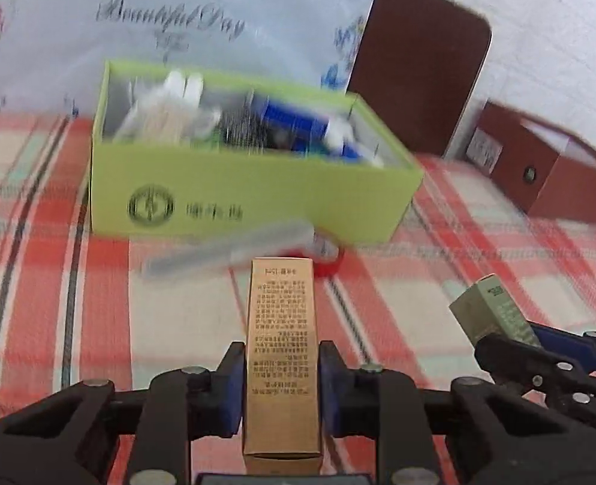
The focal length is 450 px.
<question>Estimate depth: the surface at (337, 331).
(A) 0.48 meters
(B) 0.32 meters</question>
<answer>(B) 0.32 meters</answer>
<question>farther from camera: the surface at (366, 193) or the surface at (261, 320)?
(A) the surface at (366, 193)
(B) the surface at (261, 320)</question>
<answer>(A) the surface at (366, 193)</answer>
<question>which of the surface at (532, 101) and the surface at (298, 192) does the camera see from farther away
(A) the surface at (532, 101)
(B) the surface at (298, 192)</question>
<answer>(A) the surface at (532, 101)</answer>
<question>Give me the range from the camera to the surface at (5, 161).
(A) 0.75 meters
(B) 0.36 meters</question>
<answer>(B) 0.36 meters</answer>
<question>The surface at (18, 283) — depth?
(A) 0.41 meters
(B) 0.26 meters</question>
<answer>(B) 0.26 meters</answer>
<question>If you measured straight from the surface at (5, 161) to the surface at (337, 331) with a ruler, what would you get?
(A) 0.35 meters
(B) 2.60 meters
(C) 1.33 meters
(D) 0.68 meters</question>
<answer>(A) 0.35 meters</answer>
